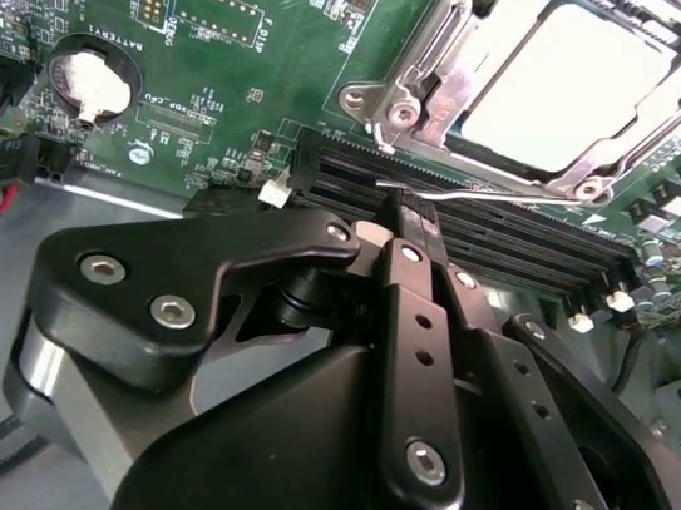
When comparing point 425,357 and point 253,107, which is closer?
point 425,357

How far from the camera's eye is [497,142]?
0.137 m

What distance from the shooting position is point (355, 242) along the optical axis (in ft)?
0.376

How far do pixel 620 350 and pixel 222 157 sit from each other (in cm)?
19.7

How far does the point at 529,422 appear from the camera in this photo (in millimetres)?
77

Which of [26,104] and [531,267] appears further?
[531,267]

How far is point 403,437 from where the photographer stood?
6.6 cm

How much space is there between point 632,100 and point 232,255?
4.34 inches

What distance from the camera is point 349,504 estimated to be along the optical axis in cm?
6.2

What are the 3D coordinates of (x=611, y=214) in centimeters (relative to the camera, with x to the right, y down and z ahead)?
(9.7, -1.4, 17.3)

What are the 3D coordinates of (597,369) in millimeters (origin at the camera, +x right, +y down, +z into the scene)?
(113, 50, 212)

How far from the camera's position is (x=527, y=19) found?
0.357 feet

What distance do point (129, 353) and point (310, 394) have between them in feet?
0.085

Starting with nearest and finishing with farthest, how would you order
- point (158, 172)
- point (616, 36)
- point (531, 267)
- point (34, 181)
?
point (616, 36)
point (34, 181)
point (158, 172)
point (531, 267)

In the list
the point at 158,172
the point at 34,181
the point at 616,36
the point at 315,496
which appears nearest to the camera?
the point at 315,496

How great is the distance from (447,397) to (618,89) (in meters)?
0.096

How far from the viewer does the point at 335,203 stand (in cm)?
16.3

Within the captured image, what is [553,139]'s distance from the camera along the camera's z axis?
0.448ft

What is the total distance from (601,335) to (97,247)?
222 mm

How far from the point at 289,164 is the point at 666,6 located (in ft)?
0.339

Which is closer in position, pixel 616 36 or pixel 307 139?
pixel 616 36

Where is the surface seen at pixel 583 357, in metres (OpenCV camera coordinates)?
(0.107, 0.045, 0.213)

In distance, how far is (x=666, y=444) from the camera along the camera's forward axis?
0.665ft
